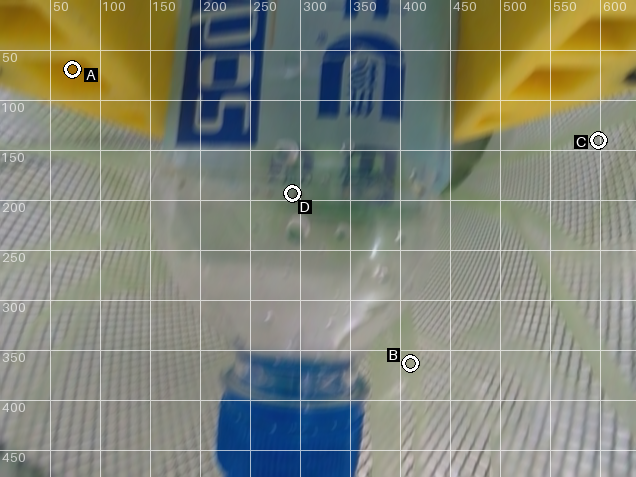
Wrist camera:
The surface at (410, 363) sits 5.9 inches from the camera.
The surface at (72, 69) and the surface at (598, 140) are 6.5 inches apart.
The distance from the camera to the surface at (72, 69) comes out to 2.8 inches.
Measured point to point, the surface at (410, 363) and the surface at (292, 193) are 4.1 inches apart.
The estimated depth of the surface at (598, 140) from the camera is 5.6 inches.
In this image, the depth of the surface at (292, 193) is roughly 2.7 inches.
